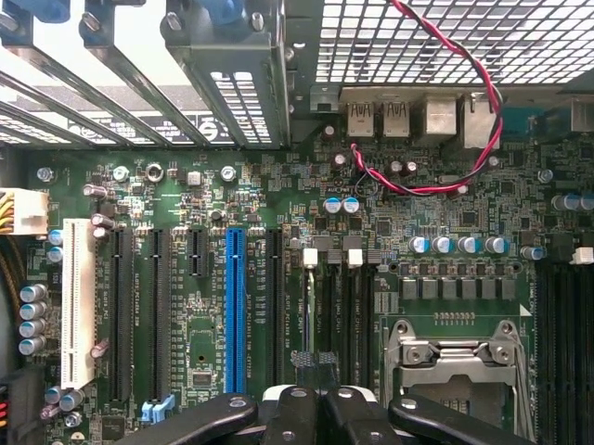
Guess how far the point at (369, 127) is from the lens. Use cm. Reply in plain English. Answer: The estimated depth of the point at (369, 127) from the camera is 18.3cm.
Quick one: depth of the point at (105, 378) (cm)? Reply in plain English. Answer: The z-distance from the camera to the point at (105, 378) is 19.7cm.
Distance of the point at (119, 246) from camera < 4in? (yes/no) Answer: No
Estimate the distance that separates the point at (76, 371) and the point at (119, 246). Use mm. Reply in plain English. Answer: The straight-line distance between the point at (76, 371) and the point at (119, 246) is 66mm.
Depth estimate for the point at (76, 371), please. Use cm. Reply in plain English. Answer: In this image, the depth of the point at (76, 371) is roughly 18.3cm.
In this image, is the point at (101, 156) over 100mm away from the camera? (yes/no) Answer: Yes
